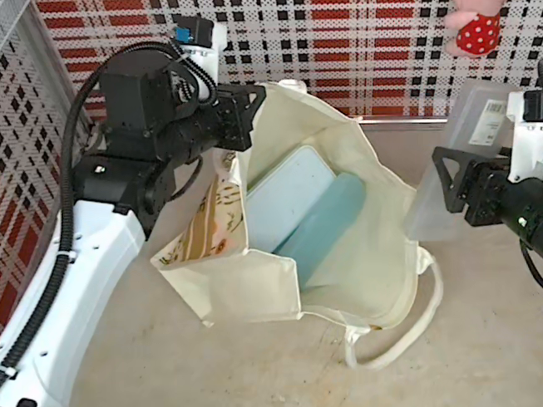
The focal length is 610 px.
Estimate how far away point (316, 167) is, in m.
0.976
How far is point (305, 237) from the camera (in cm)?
90.3
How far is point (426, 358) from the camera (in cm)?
92.4
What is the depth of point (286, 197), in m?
0.933
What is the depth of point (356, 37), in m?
1.139
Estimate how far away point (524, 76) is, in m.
1.213
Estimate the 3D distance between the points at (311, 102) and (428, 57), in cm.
47.6
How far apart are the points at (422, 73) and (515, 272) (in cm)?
67.8
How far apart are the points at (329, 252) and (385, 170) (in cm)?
24.1
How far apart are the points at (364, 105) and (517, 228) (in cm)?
72.9
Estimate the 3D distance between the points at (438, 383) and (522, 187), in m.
0.418
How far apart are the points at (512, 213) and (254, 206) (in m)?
0.446
